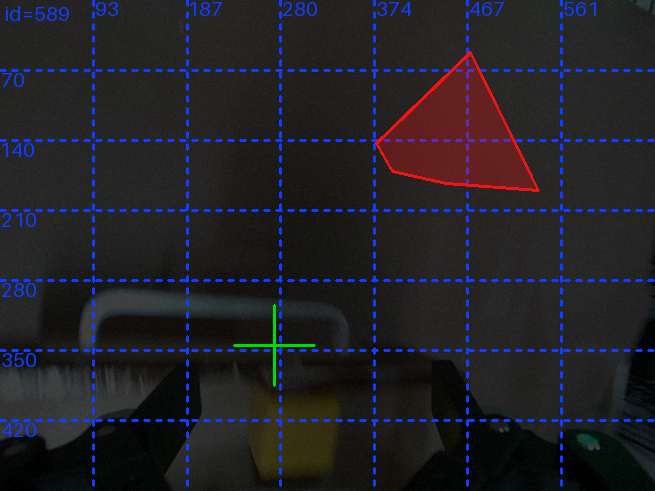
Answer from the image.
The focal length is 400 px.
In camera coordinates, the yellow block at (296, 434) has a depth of 27 cm.
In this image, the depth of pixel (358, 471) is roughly 33 cm.
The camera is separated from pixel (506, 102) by 52 cm.
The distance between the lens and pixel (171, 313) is 39 cm.
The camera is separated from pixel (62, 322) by 35 cm.
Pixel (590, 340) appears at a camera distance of 61 cm.
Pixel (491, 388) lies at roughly 54 cm from the camera.
